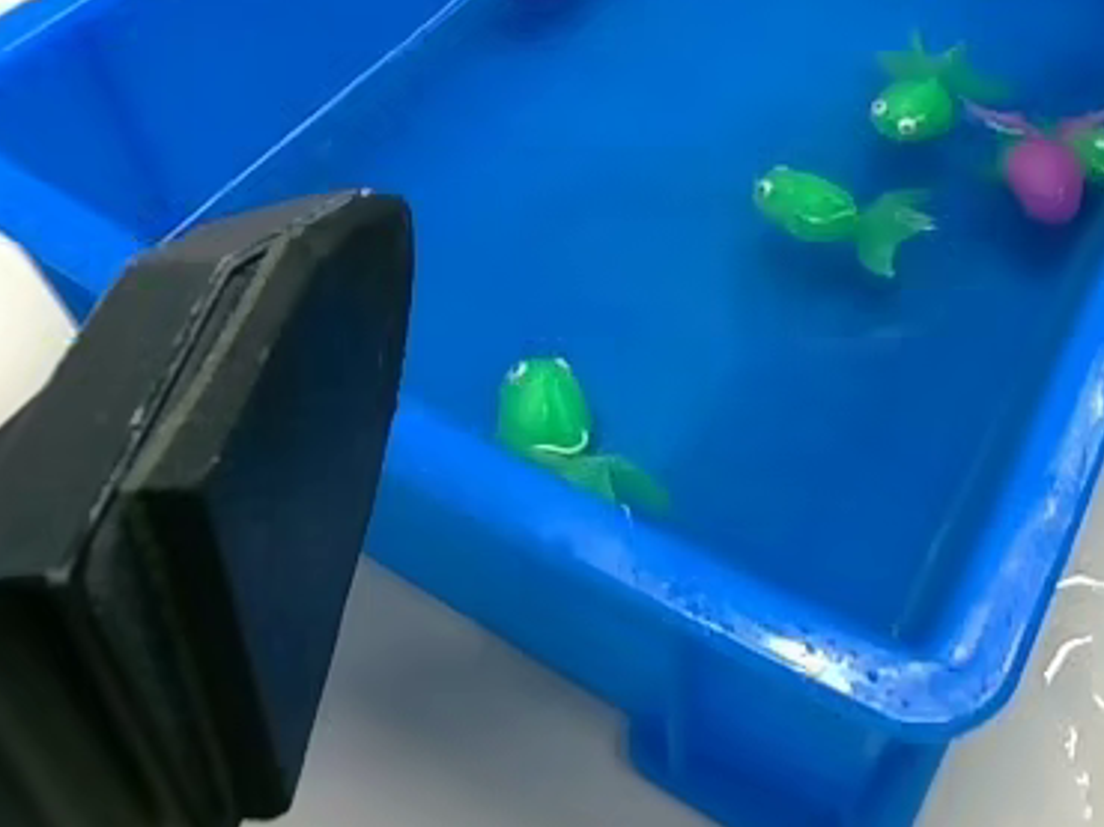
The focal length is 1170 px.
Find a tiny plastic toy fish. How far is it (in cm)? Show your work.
Pixel: (836, 207)
Opposite edges: (759, 207), (912, 236)
Apparent span = √((912 - 759)² + (236 - 207)²) = 156 px
Actual span ≈ 3.4 cm
Depth = focal length × actual span / apparent span = 1170 × 3.4 / 156 = 25.5 cm
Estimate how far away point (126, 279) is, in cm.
7.0
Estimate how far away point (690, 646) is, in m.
0.14
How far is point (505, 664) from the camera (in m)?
0.20
